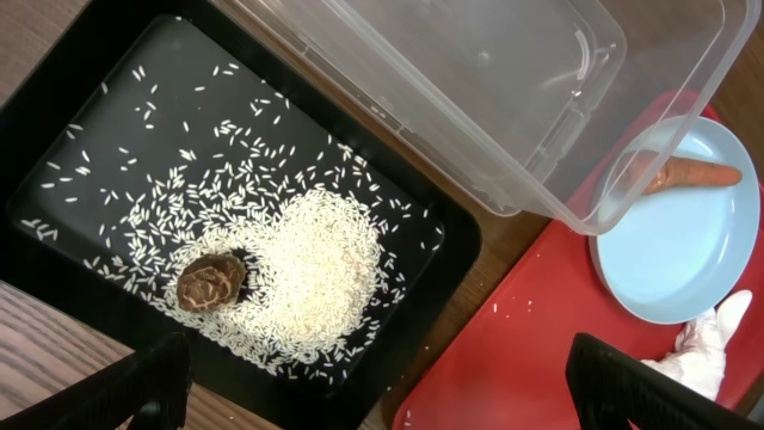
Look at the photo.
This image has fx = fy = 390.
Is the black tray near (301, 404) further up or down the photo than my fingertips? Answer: Down
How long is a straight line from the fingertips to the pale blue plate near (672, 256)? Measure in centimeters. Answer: Around 38.6 cm
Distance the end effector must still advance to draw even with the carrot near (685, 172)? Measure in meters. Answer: Around 0.235 m
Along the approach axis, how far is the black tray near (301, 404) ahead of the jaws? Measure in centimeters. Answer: Around 12.1 cm
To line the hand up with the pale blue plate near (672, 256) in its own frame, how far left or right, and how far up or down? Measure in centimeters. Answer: 27.6 cm to the right, 12.2 cm down
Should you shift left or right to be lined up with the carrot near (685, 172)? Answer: Right
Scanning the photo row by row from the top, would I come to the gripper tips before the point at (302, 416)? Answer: Yes
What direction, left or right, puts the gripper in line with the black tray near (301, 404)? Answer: Left
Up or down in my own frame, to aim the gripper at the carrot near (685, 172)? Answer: Down
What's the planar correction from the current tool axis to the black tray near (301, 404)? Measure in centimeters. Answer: 5.8 cm to the left, 17.4 cm down
